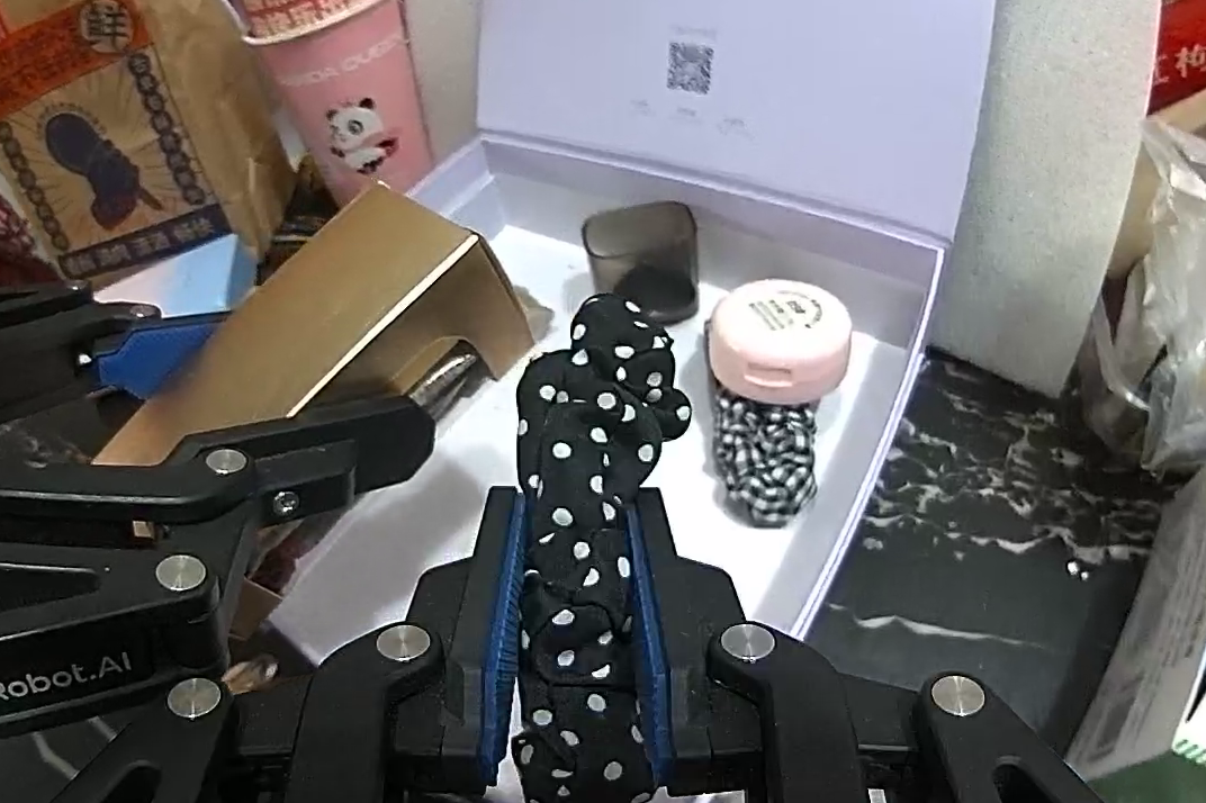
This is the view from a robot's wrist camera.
**Question:** Camera-wise, the smoky grey cup at pixel (642,255) or the pink-lidded jar at pixel (781,340), which is closer?
A: the pink-lidded jar
B: the smoky grey cup
**Answer:** A

**Question:** Grasp planning: width of the checked scrunchie at pixel (764,458)?
A: 3.4 cm
B: 5.0 cm
C: 7.3 cm
D: 2.3 cm
**Answer:** A

**Question:** For the checked scrunchie at pixel (764,458) and the gold box at pixel (365,323), which is farther from the camera?
A: the checked scrunchie
B: the gold box
**Answer:** A

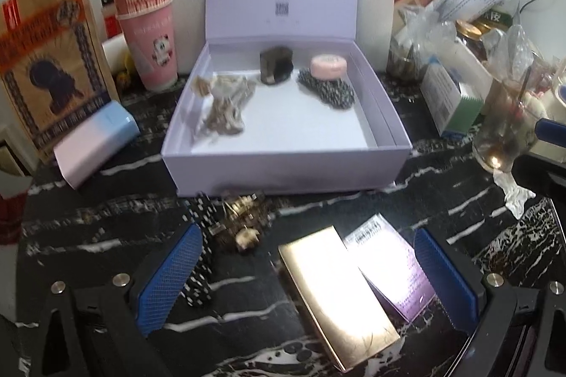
**Question:** Camera-wise, the gold case at pixel (335,295) or the pastel power bank at pixel (97,143), which is closer?
A: the pastel power bank
B: the gold case
**Answer:** B

**Question:** For the dark smoky clip at pixel (276,65) and the spotted clip at pixel (197,289), which is farther from the camera?
A: the dark smoky clip
B: the spotted clip
**Answer:** A

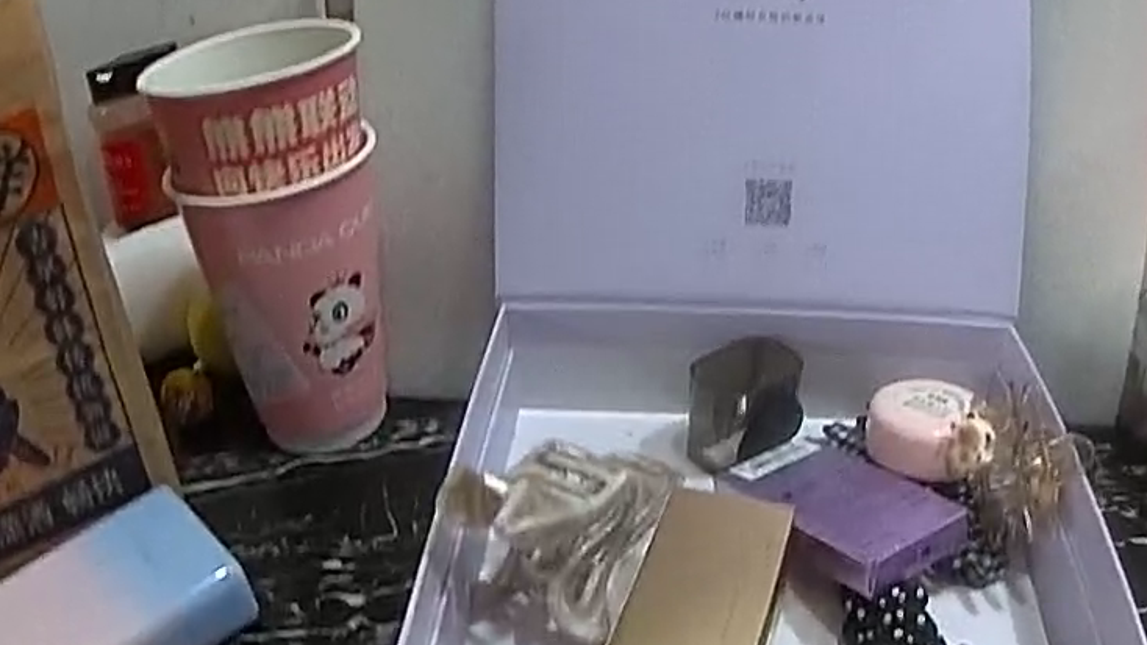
**Question:** Camera-wise, the purple box at pixel (860,505) or the gold case at pixel (686,631), which is closer?
A: the gold case
B: the purple box
**Answer:** A

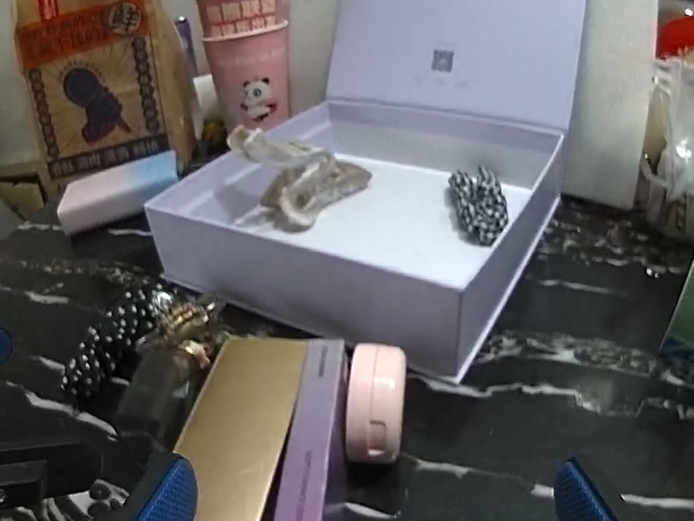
**Question:** Camera-wise, the polka-dot hair clip at pixel (109,343) or the purple box at pixel (311,459), which is closer?
A: the polka-dot hair clip
B: the purple box
**Answer:** B

